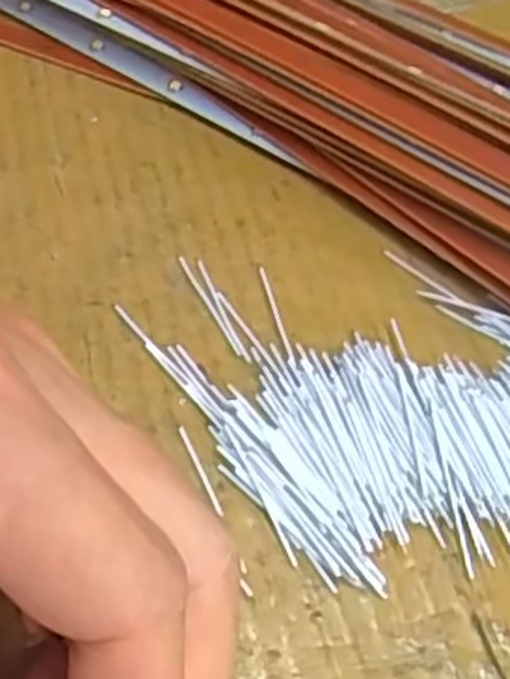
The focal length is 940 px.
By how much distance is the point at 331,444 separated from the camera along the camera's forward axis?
22.3 centimetres

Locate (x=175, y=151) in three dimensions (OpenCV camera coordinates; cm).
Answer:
(-2.4, -5.7, 28.1)

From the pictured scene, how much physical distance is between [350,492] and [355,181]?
0.098m

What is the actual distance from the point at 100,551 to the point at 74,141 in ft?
0.582

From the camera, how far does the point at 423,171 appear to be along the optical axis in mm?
261

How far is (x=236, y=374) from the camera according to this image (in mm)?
235

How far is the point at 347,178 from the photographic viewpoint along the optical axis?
0.272 meters

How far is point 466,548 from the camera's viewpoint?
0.212 meters

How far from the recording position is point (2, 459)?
0.128m

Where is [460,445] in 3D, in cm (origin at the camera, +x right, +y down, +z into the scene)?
(4.8, 2.4, 22.4)

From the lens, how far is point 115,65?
0.301 metres

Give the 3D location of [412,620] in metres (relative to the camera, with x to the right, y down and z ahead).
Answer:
(0.033, 0.059, 0.203)

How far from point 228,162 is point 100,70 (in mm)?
59

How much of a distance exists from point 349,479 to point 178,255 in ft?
0.263

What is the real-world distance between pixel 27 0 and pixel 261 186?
0.111 m

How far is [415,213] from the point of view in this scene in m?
0.264

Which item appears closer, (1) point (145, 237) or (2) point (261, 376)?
(2) point (261, 376)

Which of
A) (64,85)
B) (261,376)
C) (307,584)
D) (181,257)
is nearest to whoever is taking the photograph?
(307,584)

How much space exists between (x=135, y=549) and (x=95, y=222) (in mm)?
143

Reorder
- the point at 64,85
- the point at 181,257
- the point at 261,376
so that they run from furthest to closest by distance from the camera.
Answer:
1. the point at 64,85
2. the point at 181,257
3. the point at 261,376

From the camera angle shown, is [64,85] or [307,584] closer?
[307,584]

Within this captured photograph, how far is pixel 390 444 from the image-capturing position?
22.2 cm
